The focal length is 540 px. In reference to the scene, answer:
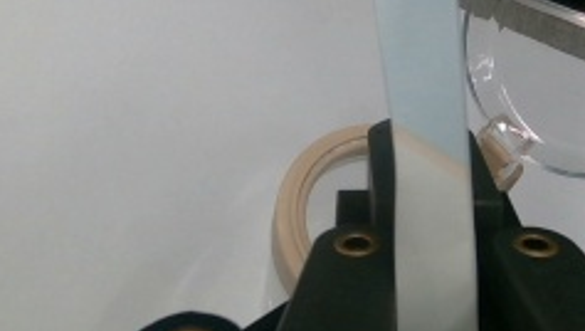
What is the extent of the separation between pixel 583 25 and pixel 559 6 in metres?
0.010

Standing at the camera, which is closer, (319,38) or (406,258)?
(406,258)

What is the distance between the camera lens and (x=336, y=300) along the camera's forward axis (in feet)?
0.221

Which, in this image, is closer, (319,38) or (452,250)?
(452,250)

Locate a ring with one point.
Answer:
(307, 203)

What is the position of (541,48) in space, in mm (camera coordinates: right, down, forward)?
(85, -40, 172)

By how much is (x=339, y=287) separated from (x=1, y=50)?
1.017ft

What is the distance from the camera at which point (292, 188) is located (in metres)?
0.178

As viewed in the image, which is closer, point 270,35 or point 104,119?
point 104,119

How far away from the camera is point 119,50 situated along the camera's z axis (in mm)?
330

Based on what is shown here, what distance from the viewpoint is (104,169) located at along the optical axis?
285 mm

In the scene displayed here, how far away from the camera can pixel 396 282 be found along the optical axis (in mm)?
71

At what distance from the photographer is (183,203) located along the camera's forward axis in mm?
278

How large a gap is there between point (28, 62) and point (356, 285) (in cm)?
29.9

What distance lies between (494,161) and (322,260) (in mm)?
132

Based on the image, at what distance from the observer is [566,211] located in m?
0.295

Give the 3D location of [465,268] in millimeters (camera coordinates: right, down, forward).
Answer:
(24, 15, 73)

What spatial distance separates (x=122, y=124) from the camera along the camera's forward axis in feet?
0.988
